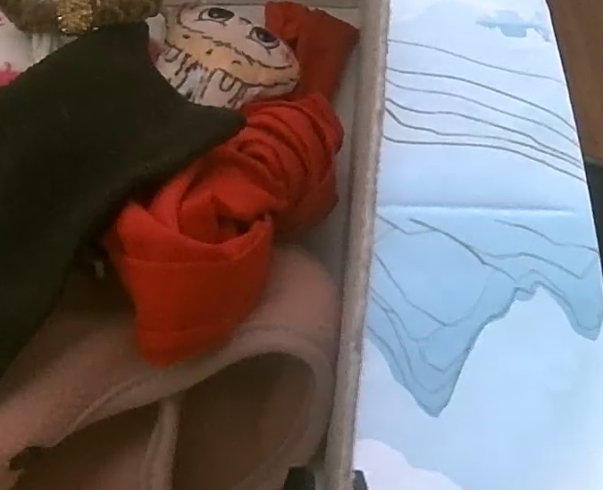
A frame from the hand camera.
Tell me the distance between the surface at [412, 45] and the surface at [234, 147]. I need it in inches.
It's about 5.8 inches.
How far is the surface at [460, 437] from me, looking through this camera? I need it in inches.
I'd estimate 8.4 inches.
I need to know: is the surface at [65, 401] over 20 inches from the camera?
No
Relative to the surface at [26, 98], how far back does the surface at [422, 195] sit? I need it in inches.
That's about 3.7 inches.
What's the range from the camera to the surface at [234, 147]? I need it in inches.
The depth is 7.2 inches.
